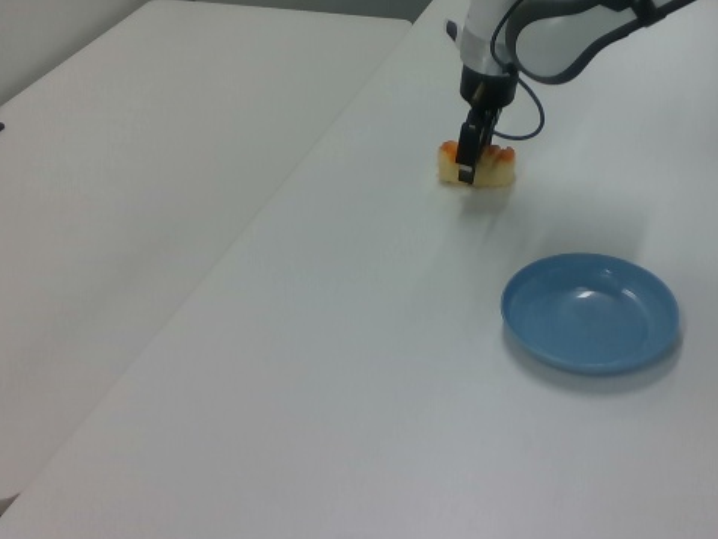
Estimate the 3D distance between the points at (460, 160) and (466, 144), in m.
0.027
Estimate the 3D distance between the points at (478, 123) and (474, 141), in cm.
2.8
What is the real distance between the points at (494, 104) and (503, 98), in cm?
1.4
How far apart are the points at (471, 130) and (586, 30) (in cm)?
24.4
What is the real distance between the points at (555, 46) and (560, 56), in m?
0.013
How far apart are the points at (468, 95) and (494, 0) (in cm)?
14.6
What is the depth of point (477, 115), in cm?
120.9
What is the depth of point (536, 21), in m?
1.001
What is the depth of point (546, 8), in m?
0.997
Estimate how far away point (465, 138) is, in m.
1.198
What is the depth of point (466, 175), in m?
1.251
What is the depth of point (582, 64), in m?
1.017
